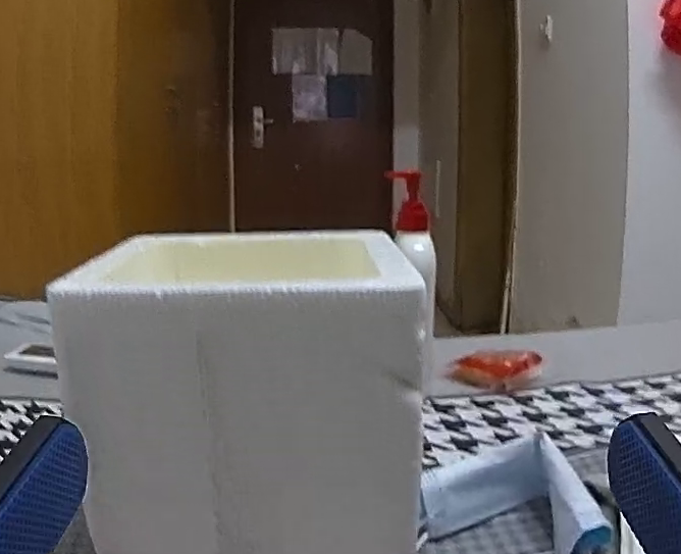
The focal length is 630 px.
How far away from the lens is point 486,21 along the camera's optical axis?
108.38 inches

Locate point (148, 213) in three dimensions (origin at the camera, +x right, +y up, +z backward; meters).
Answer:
(-0.573, 0.183, -1.806)

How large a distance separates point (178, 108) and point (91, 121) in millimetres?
855

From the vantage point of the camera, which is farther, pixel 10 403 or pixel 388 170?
pixel 388 170

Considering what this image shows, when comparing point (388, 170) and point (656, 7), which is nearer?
point (656, 7)

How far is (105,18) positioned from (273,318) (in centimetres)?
138.3

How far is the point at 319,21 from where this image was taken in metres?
3.792

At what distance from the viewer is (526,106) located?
2.110 meters

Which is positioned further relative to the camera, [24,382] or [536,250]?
[536,250]

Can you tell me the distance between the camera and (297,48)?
3.819m

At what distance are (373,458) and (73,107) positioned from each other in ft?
4.591

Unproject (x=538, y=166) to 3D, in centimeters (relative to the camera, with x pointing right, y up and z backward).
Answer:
(67.5, 36.9, -203.9)

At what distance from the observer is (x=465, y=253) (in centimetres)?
303.5

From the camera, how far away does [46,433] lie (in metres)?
0.098

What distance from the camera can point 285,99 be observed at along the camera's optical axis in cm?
388.8

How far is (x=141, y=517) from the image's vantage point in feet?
0.973

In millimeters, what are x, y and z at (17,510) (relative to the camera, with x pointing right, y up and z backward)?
(-50, -37, -83)

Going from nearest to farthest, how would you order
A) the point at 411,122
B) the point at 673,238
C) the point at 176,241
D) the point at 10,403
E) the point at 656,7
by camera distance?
the point at 176,241 < the point at 10,403 < the point at 656,7 < the point at 673,238 < the point at 411,122

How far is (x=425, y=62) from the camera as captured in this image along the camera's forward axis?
3.680 meters

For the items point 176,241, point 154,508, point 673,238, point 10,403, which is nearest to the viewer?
point 154,508

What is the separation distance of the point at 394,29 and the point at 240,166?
134.2 centimetres

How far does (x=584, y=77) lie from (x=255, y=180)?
2664 millimetres

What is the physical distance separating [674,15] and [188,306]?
57.97 inches
